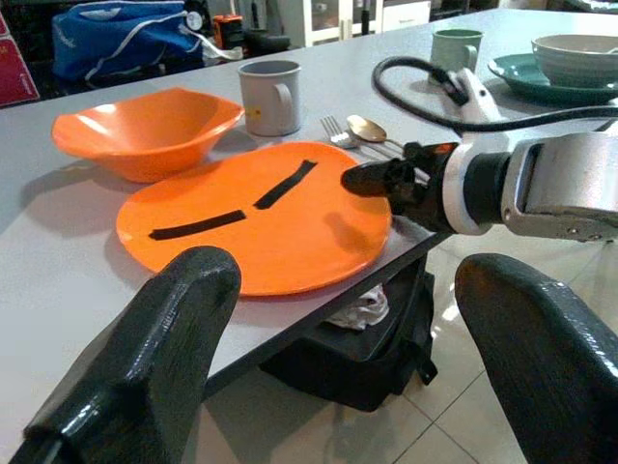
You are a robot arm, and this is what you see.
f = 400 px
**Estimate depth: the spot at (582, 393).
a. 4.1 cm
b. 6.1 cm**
b.

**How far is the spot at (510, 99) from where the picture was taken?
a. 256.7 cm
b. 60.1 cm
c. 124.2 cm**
b.

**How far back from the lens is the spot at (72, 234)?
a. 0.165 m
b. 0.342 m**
b.

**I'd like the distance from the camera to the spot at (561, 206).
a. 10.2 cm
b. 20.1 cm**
b.

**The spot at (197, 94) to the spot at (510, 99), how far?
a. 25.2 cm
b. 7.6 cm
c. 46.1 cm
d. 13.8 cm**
c.

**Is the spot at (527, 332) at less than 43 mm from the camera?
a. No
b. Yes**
a.

